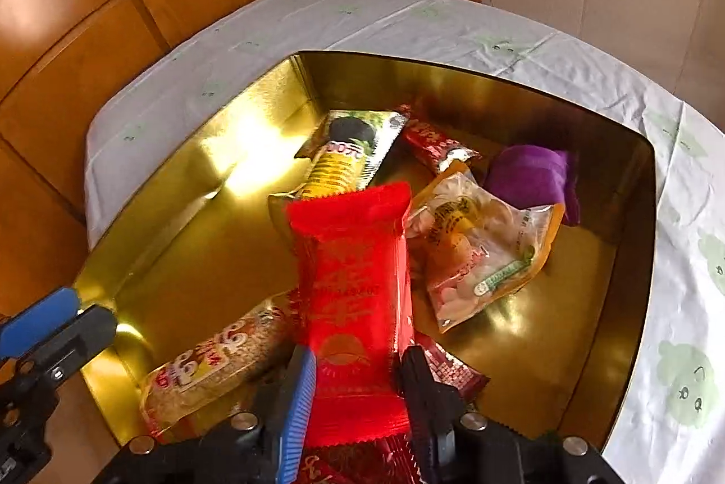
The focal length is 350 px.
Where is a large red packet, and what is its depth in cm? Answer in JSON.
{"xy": [351, 237], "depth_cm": 12.9}
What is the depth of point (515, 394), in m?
0.142
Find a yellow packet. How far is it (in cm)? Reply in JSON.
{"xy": [475, 249], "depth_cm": 14.4}
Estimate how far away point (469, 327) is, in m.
0.163
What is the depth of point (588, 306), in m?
0.152
